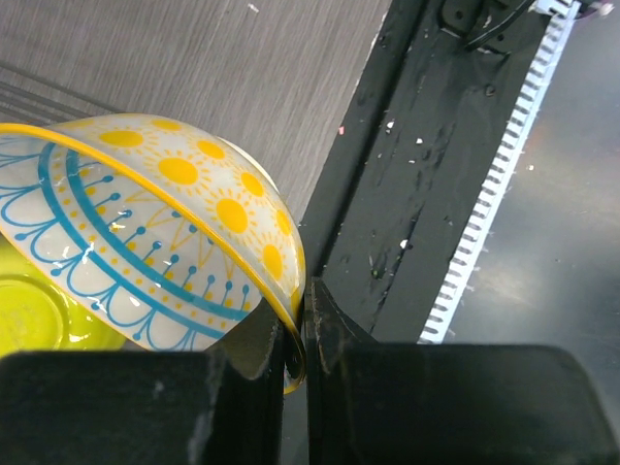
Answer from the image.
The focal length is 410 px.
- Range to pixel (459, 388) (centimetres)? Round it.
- Approx. 3 centimetres
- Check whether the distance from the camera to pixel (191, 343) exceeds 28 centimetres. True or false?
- False
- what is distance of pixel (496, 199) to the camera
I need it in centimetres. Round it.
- Approx. 36 centimetres
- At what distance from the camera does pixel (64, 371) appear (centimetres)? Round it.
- Approx. 3 centimetres
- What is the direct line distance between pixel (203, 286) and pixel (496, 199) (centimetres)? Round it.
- Approx. 28 centimetres
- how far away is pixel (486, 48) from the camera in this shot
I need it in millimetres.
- Approx. 336 millimetres
